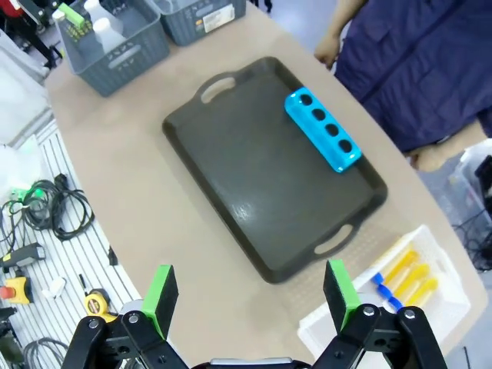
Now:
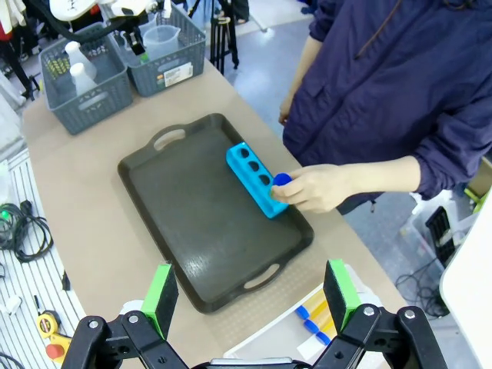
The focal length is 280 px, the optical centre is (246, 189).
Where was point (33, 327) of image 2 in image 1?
[81, 309]
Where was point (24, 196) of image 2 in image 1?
[58, 170]
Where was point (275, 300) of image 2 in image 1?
[347, 264]
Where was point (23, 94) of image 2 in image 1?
[45, 65]
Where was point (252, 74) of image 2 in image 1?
[287, 17]
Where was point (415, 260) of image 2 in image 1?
[463, 211]
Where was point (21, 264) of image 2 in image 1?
[62, 242]
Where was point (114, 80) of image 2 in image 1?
[147, 30]
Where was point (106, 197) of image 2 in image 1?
[151, 161]
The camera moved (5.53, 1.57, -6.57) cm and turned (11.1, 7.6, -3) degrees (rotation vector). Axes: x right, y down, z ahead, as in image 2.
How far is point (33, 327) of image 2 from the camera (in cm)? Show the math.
Same point in image 1: (81, 309)
Lens distortion: too large to triangulate
Depth ≈ 54.4 cm
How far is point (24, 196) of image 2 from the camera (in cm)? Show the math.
Same point in image 1: (58, 170)
Lens distortion: too large to triangulate
Depth ≈ 69.1 cm
